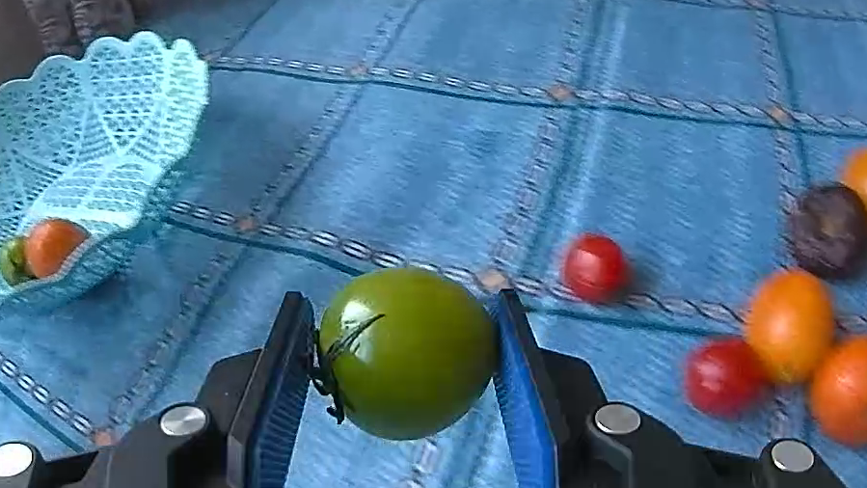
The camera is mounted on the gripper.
The big dark green tomato at x=408, y=354 less wide than 1 centimetre? Write 1 for yes and 0 for no. 0
Distance of the basket at x=97, y=118 relative to the big dark green tomato at x=408, y=354? A rough figure will do. Spell it out. thirty-four centimetres
Which has the larger depth value, the bed at x=599, y=60 or the big dark green tomato at x=408, y=354? the bed
